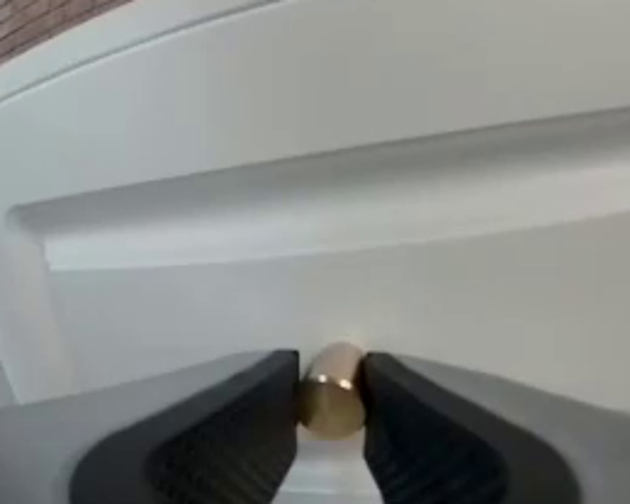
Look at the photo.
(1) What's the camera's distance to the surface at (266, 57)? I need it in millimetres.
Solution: 98 mm.
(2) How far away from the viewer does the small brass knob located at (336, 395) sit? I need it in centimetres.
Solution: 10.9 cm.
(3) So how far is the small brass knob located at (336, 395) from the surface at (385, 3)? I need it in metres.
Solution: 0.114 m.
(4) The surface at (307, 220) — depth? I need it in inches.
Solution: 4.5 in.
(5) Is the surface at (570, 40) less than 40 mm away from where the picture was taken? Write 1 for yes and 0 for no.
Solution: 0
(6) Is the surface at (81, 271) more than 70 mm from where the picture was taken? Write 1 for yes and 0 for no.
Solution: 1
